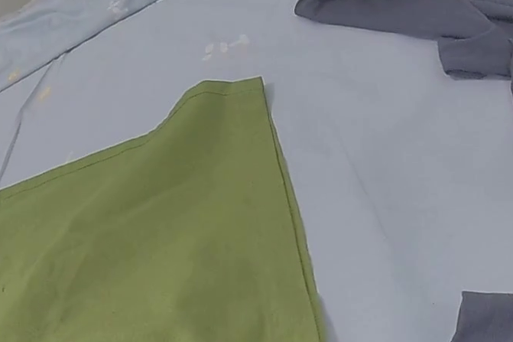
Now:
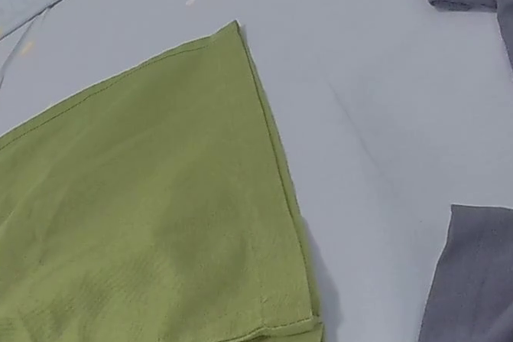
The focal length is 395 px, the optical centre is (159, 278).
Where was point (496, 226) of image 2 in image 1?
[504, 312]
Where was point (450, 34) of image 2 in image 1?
[464, 105]
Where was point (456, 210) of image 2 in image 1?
[466, 297]
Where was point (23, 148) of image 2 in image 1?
[43, 199]
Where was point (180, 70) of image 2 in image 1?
[200, 132]
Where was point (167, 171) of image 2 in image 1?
[188, 240]
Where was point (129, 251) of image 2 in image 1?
[151, 321]
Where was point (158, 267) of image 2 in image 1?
[179, 339]
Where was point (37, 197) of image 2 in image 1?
[59, 257]
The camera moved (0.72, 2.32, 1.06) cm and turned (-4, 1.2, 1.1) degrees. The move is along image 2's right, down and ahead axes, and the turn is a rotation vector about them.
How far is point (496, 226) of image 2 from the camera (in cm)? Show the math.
Match in image 1: (504, 312)
Lens distortion: too large to triangulate
Depth by eye: about 13.4 cm
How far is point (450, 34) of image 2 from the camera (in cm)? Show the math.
Match in image 1: (464, 105)
Lens distortion: too large to triangulate
Depth by eye: about 18.7 cm
